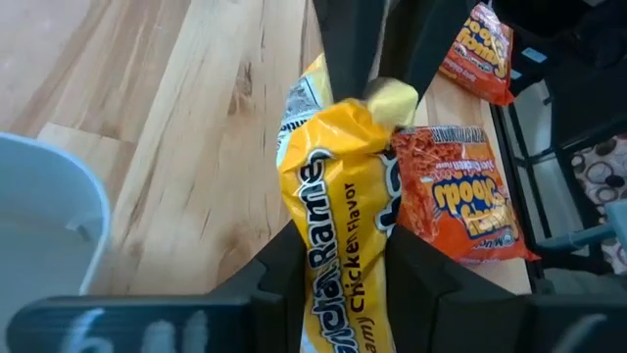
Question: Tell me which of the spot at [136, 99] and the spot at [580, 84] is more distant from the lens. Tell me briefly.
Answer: The spot at [580, 84] is deeper.

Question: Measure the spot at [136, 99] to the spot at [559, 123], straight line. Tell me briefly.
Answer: About 2667 mm apart.

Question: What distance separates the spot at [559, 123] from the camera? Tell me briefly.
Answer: It's 2148 mm away.

